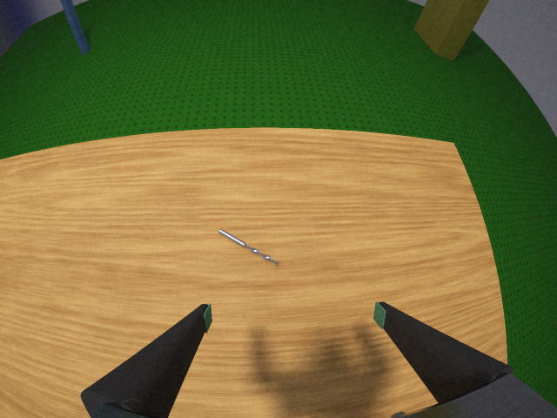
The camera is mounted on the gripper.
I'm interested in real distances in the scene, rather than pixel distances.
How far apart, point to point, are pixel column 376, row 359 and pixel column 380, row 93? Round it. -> around 1.8m
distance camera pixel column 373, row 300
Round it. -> around 0.3m
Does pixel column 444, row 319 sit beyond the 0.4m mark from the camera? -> nope
